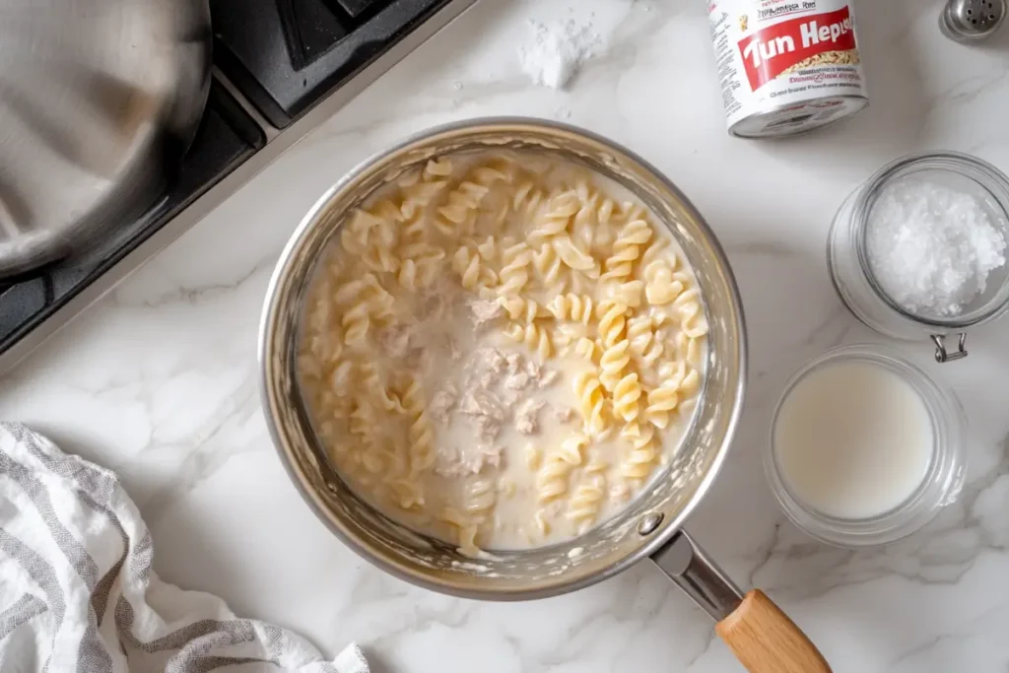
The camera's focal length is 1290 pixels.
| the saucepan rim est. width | 20.7 cm. |
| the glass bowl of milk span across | 9.3 cm. |
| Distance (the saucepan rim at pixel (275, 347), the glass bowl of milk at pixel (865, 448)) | 27.7 cm. |
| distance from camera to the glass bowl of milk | 60.3 cm. |
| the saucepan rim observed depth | 55.3 cm. |
